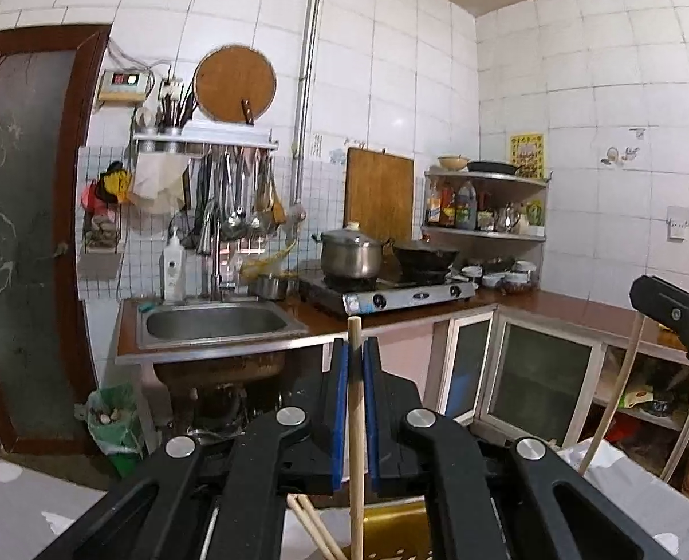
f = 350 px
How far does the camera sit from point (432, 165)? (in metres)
It's roughly 1.984 m from the lens.
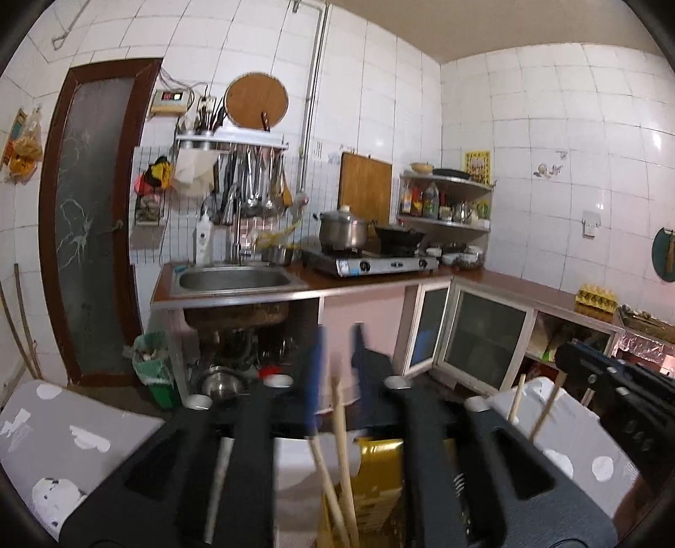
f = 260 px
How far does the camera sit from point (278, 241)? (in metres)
It's roughly 1.412 m from the lens.
